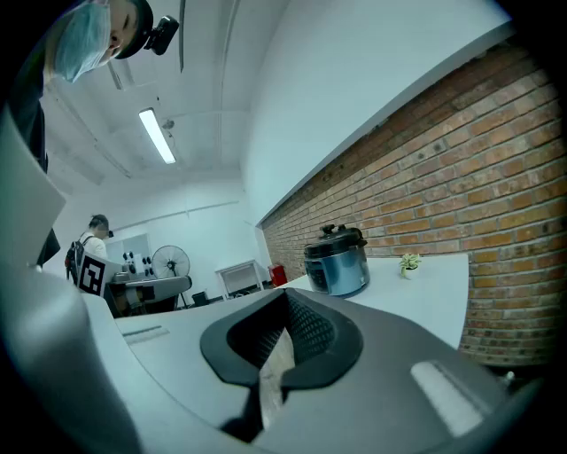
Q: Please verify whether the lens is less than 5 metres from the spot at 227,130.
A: yes
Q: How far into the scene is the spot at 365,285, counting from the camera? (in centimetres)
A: 47.9 centimetres, roughly.
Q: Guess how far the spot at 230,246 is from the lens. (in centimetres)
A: 278.6 centimetres.
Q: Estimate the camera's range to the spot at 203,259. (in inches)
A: Looks like 98.2 inches.
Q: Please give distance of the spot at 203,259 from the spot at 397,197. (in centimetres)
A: Roughly 311.4 centimetres in a straight line.
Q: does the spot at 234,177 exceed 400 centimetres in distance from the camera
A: no
